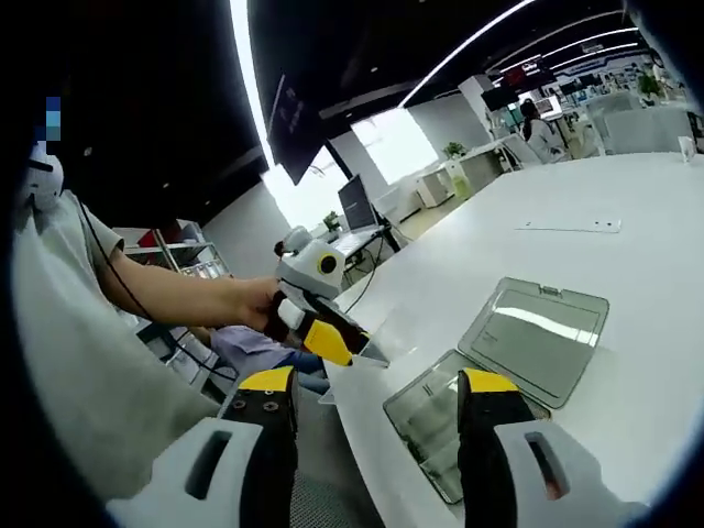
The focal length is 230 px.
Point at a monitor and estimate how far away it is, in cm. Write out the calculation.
Pixel: (358, 209)
Edges: (349, 181), (363, 226)
Apparent span = √((363 - 349)² + (226 - 181)²) = 47 px
Physical span ≈ 22.0 cm
Depth = focal length · physical span / apparent span = 230 · 22.0 / 47 = 107.7 cm
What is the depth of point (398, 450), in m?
0.219
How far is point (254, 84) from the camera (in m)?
1.326
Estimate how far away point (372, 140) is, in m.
4.398
